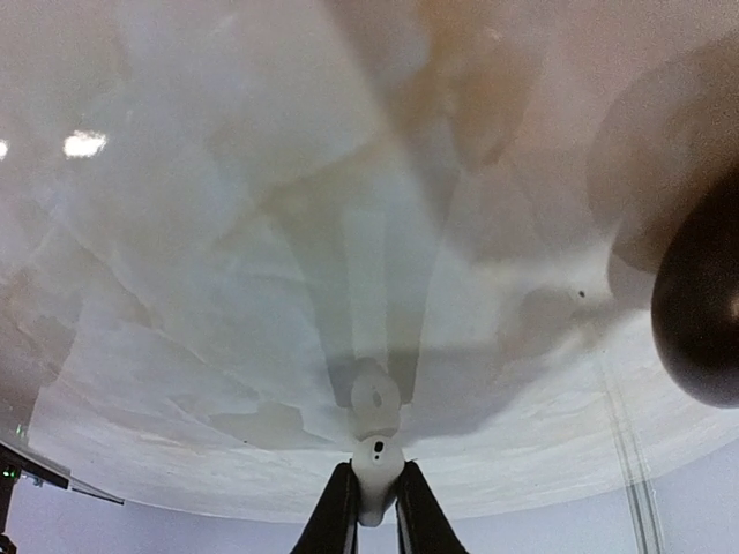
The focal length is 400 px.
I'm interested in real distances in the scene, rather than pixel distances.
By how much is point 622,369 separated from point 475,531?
1.506 ft

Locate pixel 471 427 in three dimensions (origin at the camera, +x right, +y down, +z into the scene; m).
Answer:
(0.026, 0.040, 0.096)

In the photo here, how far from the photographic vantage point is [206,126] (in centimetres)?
3.1

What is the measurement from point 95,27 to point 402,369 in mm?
64

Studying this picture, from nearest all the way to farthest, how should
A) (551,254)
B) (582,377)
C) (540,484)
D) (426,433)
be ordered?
(551,254) < (582,377) < (426,433) < (540,484)

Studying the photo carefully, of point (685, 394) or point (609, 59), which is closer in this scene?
point (609, 59)

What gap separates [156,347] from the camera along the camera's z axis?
60 mm

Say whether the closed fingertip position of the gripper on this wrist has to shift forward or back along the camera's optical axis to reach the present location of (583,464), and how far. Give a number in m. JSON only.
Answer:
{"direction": "forward", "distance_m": 0.082}

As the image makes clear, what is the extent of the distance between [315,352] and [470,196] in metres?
0.036

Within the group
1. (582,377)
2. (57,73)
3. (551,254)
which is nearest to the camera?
(57,73)

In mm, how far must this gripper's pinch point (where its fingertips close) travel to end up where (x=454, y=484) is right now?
96

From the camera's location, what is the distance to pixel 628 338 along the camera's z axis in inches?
2.52

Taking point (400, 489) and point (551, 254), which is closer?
point (551, 254)

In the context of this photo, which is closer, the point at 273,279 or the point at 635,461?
the point at 273,279

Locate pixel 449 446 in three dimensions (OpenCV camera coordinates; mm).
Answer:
(23, 51, 109)

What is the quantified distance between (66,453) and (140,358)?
17.0cm

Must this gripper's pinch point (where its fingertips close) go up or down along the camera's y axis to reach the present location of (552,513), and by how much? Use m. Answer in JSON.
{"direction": "down", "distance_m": 0.277}

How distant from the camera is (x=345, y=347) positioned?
60 mm

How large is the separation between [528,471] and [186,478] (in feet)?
0.543

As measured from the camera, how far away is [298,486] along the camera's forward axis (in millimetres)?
159

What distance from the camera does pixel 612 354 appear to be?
6.9 cm

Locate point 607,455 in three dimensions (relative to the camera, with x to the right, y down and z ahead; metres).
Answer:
(0.123, 0.094, 0.165)

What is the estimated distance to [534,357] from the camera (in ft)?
0.218

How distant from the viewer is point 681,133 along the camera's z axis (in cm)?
3.1

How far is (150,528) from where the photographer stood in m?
0.348

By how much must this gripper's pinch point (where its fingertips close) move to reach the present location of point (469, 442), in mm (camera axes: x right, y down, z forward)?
(28, -3, 15)

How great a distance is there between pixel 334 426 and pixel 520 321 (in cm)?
5.4
